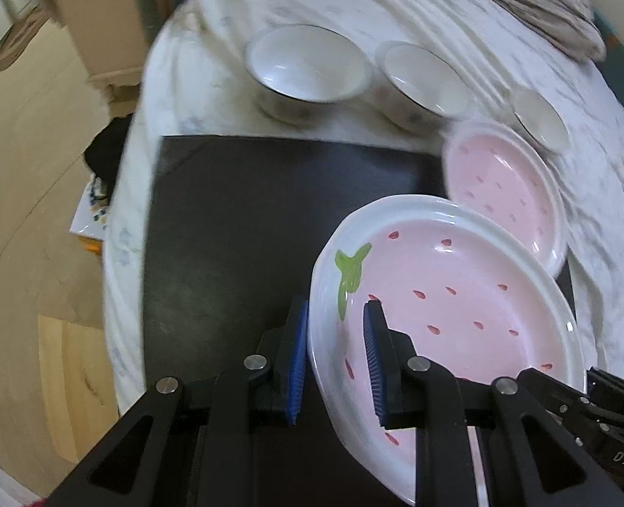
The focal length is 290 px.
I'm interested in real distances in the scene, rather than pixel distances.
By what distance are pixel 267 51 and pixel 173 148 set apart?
0.122 metres

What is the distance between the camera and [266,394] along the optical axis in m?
0.072

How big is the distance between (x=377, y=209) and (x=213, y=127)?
179mm

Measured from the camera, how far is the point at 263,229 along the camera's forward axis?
22.3cm

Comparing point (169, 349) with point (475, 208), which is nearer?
point (169, 349)

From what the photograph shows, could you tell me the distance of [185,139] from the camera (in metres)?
0.227

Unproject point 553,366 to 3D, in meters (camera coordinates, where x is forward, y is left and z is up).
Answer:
(0.134, -0.156, -0.079)

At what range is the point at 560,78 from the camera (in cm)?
40.0

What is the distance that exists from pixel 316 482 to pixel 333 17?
512mm

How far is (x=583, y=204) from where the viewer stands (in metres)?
0.295

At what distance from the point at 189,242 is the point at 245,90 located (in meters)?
0.156

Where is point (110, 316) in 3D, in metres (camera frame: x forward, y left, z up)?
(0.193, 0.165, -0.053)

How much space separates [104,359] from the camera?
43.9 centimetres

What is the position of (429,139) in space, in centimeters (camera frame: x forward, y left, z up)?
(28.0, -12.5, 12.2)

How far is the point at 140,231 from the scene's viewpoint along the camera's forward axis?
0.208 meters

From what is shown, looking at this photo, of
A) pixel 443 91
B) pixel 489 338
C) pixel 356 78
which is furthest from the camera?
pixel 443 91

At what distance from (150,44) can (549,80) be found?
757 millimetres

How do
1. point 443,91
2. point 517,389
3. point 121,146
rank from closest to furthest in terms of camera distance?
1. point 517,389
2. point 443,91
3. point 121,146

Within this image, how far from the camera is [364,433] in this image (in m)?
0.100

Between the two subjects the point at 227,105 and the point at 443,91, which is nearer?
the point at 227,105

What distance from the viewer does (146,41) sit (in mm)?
310

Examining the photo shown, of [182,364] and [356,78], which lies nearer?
[182,364]

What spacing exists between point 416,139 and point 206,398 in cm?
29.4
